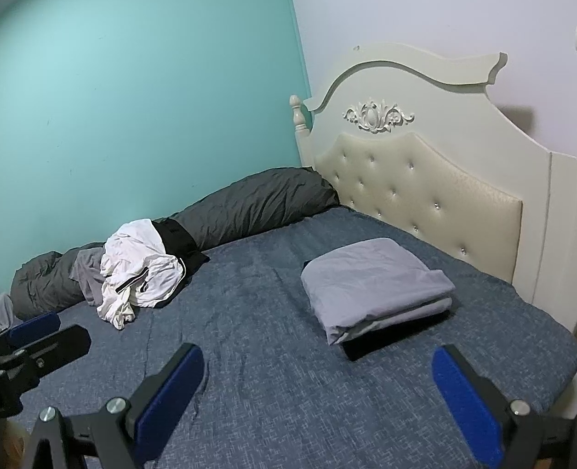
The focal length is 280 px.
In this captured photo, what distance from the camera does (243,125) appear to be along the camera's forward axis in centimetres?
141.6

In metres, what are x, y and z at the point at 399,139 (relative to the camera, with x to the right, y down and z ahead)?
(0.307, -0.280, 0.740)

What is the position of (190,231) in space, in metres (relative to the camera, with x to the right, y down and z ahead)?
(-0.423, -0.020, 1.187)

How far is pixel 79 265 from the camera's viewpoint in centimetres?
108.0

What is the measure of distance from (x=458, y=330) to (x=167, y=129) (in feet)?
4.861

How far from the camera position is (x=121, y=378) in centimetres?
59.6

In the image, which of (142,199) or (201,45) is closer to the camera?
(201,45)

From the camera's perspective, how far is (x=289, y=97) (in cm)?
141.3

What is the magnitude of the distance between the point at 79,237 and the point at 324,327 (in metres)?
1.575

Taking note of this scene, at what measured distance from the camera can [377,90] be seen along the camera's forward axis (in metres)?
0.763

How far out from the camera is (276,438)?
0.380 m

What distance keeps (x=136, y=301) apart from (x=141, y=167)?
0.762 m

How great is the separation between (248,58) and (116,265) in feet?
3.844

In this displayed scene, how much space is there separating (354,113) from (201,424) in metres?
0.995

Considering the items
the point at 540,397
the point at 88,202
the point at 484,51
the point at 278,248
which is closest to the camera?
the point at 540,397

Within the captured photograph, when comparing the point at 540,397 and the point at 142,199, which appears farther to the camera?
the point at 142,199

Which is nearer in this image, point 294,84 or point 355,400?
point 355,400

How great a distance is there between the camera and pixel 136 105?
1.231m

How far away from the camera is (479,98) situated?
0.451 metres

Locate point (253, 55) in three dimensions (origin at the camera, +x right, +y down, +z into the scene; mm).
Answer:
(-210, -942, 1279)

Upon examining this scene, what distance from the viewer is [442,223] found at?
0.682m

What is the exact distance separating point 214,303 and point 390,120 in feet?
2.494

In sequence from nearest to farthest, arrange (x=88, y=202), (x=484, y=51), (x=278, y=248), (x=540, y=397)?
(x=540, y=397) → (x=484, y=51) → (x=278, y=248) → (x=88, y=202)
